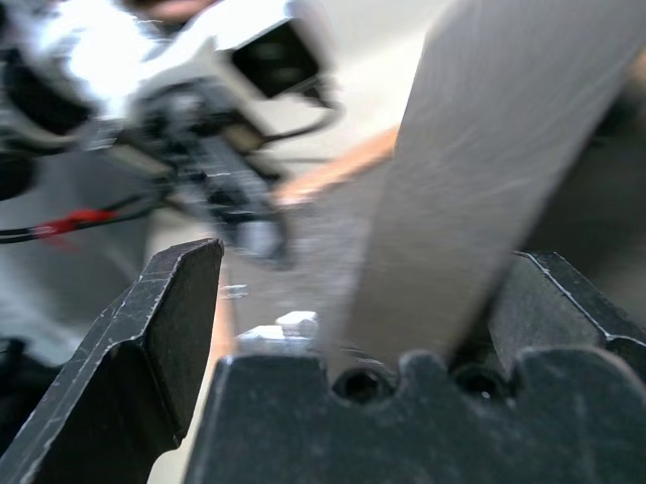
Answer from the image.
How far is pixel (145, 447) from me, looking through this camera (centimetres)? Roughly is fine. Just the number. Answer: 6
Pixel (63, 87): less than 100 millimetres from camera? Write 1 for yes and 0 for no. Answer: 0
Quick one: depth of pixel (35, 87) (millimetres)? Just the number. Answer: 243
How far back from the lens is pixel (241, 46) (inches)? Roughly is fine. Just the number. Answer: 6
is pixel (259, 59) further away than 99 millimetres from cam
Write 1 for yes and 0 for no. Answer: 1
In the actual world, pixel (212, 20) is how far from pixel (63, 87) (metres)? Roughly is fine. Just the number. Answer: 0.13
